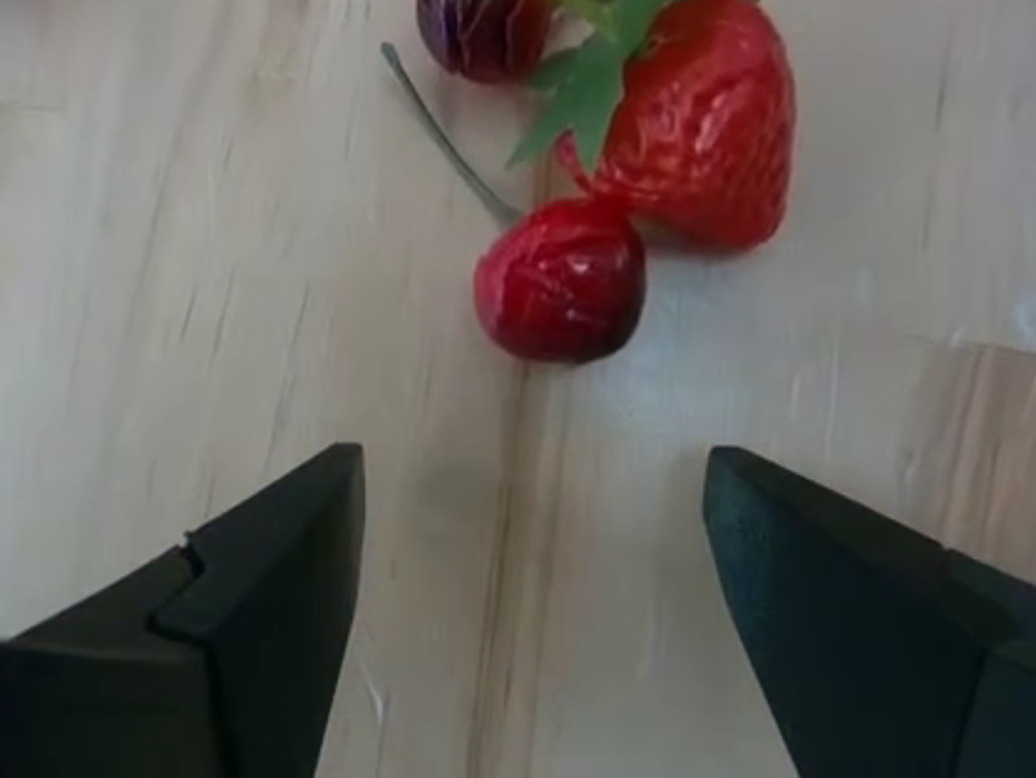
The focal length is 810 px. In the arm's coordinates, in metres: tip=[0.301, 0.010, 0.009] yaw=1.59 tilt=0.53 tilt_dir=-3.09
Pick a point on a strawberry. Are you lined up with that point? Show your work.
Strawberry: pixel (706, 113)
Going straight down, the gripper lands at: (534, 479)
Error right in the picture ≈ 0.020 m
Error up in the picture ≈ 0.043 m
Picture right, in the arm's axes = (cos(yaw), sin(yaw)) = (cos(1.59), sin(1.59)) = (-0.019, 1.000)
Picture up, in the arm's axes = (-sin(yaw), cos(yaw)) = (-1.000, -0.019)
Move = error right × picture right + error up × picture up = 0.020 × (-0.019, 1.000) + 0.043 × (-1.000, -0.019) = (-0.043, 0.019) m
Goal = tip + move = (0.301, 0.010) + (-0.043, 0.019) = (0.258, 0.029) m
Distance to move = √((-0.043)² + 0.019²) = 0.047 m
Lined up (within 0.02 m)? 0.047 ≥ 0.02, so no
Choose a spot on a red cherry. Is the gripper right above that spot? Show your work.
Red cherry: pixel (562, 279)
Going straight down, the gripper lands at: (534, 479)
Error right in the picture ≈ 0.003 m
Error up in the picture ≈ 0.025 m
Picture right, in the arm's axes = (cos(yaw), sin(yaw)) = (cos(1.59), sin(1.59)) = (-0.019, 1.000)
Picture up, in the arm's axes = (-sin(yaw), cos(yaw)) = (-1.000, -0.019)
Move = error right × picture right + error up × picture up = 0.003 × (-0.019, 1.000) + 0.025 × (-1.000, -0.019) = (-0.025, 0.003) m
Goal = tip + move = (0.301, 0.010) + (-0.025, 0.003) = (0.276, 0.013) m
Distance to move = √((-0.025)² + 0.003²) = 0.025 m
Lined up (within 0.02 m)? 0.025 ≥ 0.02, so no
